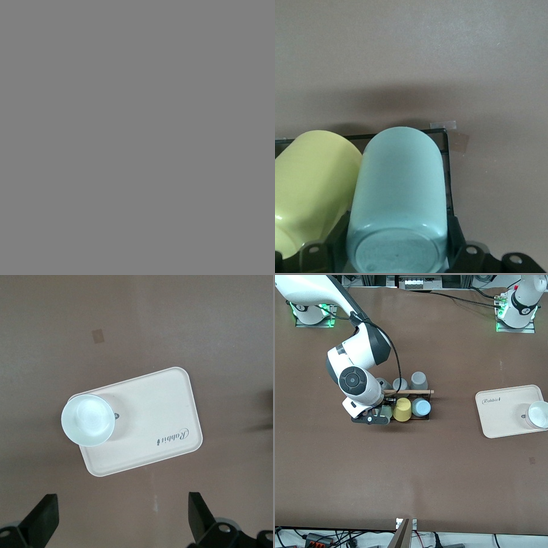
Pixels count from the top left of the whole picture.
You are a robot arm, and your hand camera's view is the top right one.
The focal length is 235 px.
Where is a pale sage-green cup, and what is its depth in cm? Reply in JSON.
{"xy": [397, 205], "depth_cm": 12.4}
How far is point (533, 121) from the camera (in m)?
0.269
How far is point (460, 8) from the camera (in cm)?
23.5
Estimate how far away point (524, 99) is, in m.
0.261
